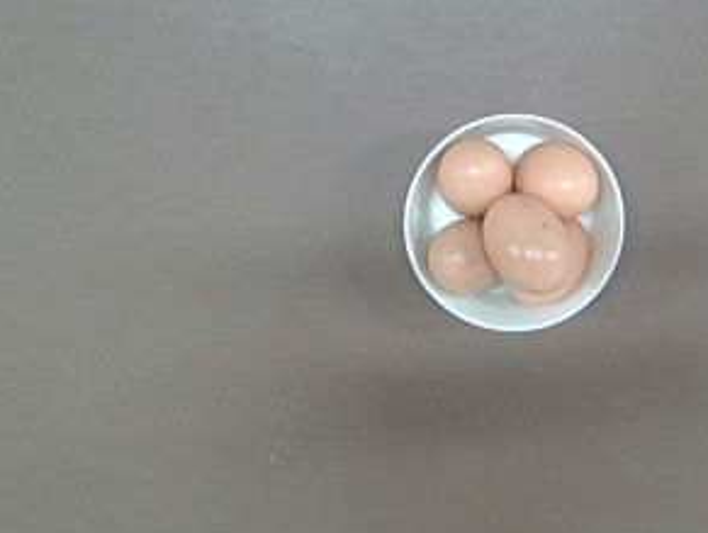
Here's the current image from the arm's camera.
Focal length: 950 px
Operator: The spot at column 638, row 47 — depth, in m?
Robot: 0.52
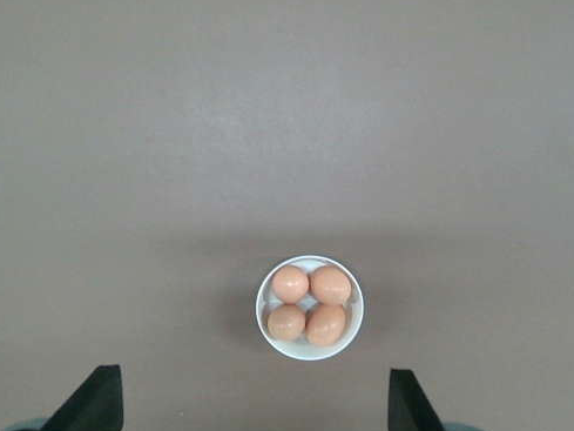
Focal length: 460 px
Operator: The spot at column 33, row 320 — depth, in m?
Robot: 0.55
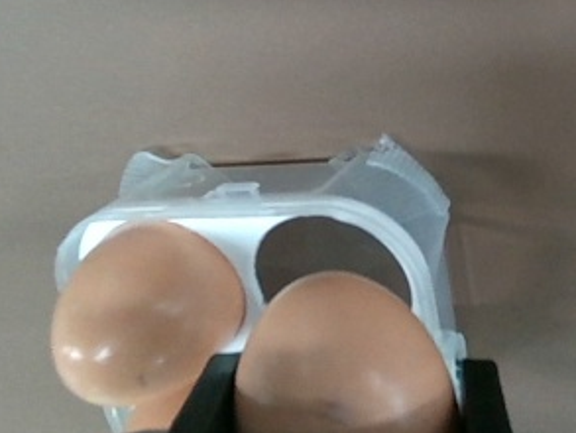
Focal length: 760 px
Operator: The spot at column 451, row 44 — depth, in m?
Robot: 0.18
